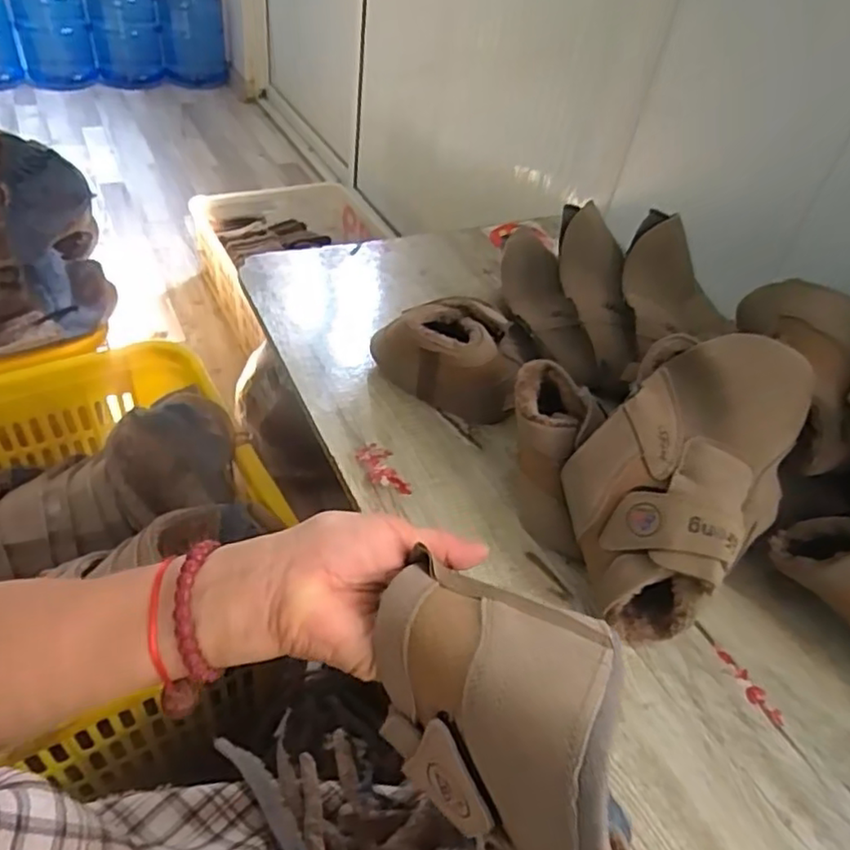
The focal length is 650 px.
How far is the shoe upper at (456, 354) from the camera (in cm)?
67.5
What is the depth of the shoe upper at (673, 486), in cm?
53.9
